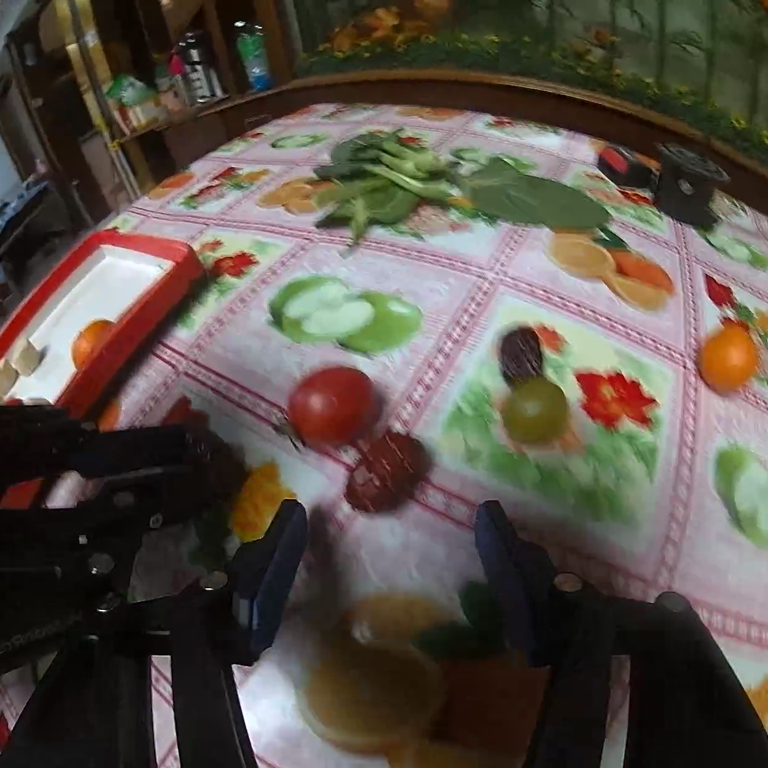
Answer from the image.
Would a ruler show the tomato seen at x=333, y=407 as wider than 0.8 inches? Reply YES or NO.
YES

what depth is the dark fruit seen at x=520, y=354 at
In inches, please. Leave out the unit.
5.6

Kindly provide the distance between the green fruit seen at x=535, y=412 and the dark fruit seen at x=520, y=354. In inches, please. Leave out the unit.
1.2

